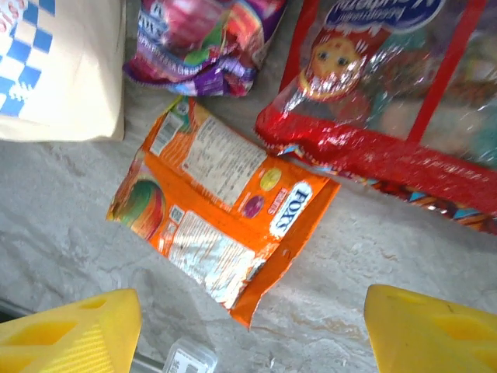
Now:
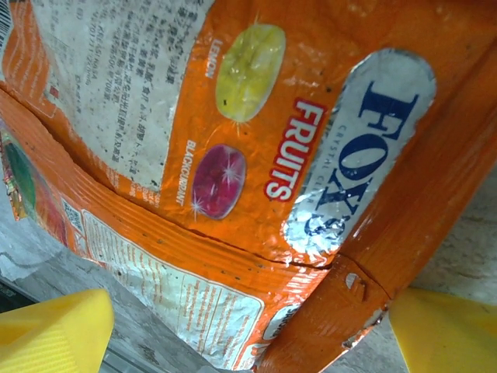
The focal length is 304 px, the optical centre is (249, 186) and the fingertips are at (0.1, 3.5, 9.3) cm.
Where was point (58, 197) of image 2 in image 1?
[170, 206]
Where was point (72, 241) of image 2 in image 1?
[162, 229]
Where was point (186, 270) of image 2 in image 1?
[230, 237]
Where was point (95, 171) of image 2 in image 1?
[205, 196]
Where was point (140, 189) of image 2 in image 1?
[224, 205]
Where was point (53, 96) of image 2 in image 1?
[184, 167]
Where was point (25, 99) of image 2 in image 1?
[168, 165]
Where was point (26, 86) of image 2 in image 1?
[171, 161]
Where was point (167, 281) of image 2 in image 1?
[218, 243]
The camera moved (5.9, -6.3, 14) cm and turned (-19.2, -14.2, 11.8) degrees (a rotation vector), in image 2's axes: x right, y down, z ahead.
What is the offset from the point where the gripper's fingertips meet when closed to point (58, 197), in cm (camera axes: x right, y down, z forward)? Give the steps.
Same point in image 1: (170, 206)
Lens distortion: small
With the camera's turn undone = (170, 206) rotated by (19.2, 14.2, -11.8) degrees = (241, 111)
Disparity in x = 241 - 58 = 183 px
Pixels from centre = 241 - 249 = -8 px
Depth = (focal length · move right - pixels from centre · move ahead) / disparity = (304 · 5.9 - (-8) · 14) / 183 = (1793.6 - (-112)) / 183 = 1905.6 / 183 = 10.4 cm
Right of the camera = (x - centre x) · depth / focal length = (58 - 249) · 10.4 / 304 = -6.5 cm
Down from the camera = (y - centre y) · depth / focal length = (197 - 186) · 10.4 / 304 = 0.4 cm
From the fingertips = (right, down, depth) - fingertips = (-6.5, 0.4, 10.4) - (0.1, 3.5, 9.3) = (-6.6, -3.1, 1.1) cm
Between the fingers? no
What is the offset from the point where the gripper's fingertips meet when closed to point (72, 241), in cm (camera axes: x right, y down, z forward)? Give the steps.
Same point in image 1: (162, 229)
Lens distortion: small
With the camera's turn undone = (162, 229) rotated by (19.2, 14.2, -11.8) degrees = (239, 135)
Disparity in x = 239 - 72 = 167 px
Pixels from centre = 239 - 249 = -10 px
Depth = (focal length · move right - pixels from centre · move ahead) / disparity = (304 · 5.9 - (-10) · 14) / 167 = (1793.6 - (-140)) / 167 = 1933.6 / 167 = 11.6 cm
Right of the camera = (x - centre x) · depth / focal length = (72 - 249) · 11.6 / 304 = -6.8 cm
Down from the camera = (y - centre y) · depth / focal length = (241 - 186) · 11.6 / 304 = 2.1 cm
From the fingertips = (right, down, depth) - fingertips = (-6.8, 2.1, 11.6) - (0.1, 3.5, 9.3) = (-6.9, -1.4, 2.3) cm
Between the fingers? no
